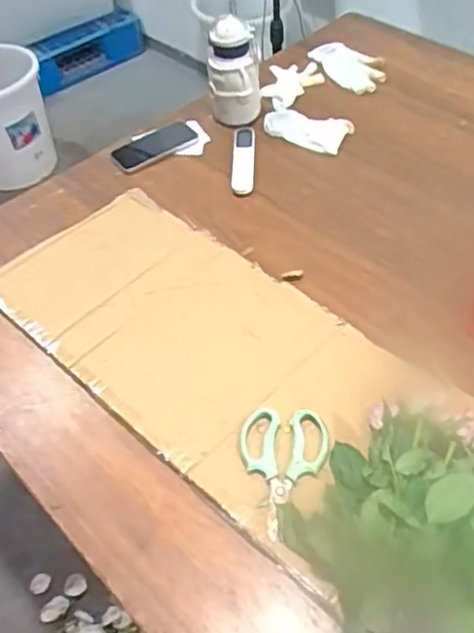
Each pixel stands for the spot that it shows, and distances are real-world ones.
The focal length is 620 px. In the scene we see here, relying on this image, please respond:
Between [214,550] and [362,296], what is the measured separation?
44.3 centimetres

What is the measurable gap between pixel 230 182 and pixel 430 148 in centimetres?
43.5

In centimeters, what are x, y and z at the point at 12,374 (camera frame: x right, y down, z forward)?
(-30.4, 7.9, 84.2)

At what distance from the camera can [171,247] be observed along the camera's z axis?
38.18 inches

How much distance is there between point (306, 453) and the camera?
0.706m

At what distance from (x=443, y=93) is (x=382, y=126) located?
0.244 meters

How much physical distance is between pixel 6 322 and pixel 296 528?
0.518 metres

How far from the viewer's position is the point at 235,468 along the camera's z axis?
2.282ft

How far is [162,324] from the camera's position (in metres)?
0.863

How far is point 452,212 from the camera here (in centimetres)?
103.4

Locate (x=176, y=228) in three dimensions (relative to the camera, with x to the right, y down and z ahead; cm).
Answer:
(-9.9, -14.4, 102.6)

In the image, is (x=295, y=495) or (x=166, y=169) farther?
(x=166, y=169)

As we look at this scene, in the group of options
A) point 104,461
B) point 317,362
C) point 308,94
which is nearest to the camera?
point 104,461

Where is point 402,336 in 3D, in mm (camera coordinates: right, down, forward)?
(231, 28, 850)

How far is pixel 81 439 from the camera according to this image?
29.77 inches

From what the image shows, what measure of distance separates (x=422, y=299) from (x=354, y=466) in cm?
31.2

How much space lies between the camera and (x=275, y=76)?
1513mm

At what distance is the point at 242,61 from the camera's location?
1293 mm

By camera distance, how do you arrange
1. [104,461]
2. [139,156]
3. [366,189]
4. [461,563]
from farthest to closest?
1. [139,156]
2. [366,189]
3. [104,461]
4. [461,563]

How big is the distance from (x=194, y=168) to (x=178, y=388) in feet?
1.622

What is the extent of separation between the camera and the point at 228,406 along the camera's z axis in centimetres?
75.3

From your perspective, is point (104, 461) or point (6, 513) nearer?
point (104, 461)

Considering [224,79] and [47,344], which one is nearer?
[47,344]
